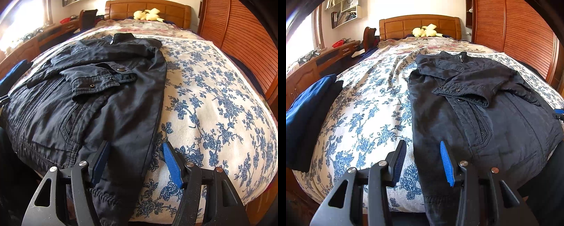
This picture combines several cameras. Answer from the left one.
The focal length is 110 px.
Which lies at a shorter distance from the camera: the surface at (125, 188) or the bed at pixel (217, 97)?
The surface at (125, 188)
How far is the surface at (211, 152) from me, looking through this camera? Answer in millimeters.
About 112 millimeters
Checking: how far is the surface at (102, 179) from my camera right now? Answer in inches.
About 3.6 inches
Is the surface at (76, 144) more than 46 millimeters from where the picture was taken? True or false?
True
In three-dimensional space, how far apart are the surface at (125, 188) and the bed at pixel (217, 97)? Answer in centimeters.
About 25.3 centimeters
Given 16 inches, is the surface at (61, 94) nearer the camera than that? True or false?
True
